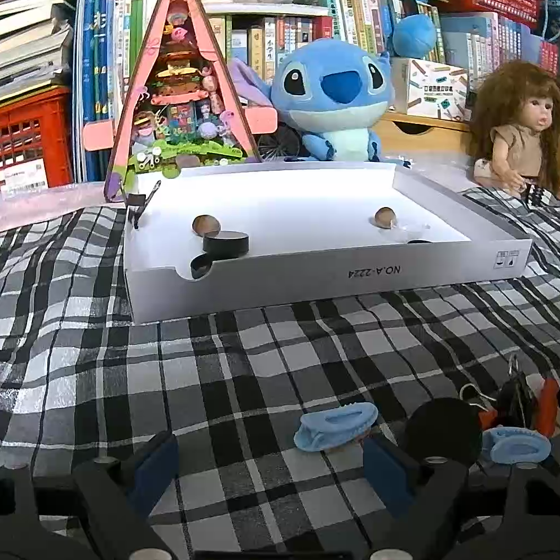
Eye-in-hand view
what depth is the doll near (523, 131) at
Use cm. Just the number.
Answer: 48.9
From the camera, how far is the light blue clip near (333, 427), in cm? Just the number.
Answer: 16.2
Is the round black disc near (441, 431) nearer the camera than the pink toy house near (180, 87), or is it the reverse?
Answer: round black disc
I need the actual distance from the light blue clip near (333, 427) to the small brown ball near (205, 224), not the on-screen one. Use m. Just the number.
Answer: 0.212
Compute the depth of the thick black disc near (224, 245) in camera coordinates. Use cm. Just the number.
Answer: 28.2
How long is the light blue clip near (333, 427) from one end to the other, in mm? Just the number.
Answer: 38
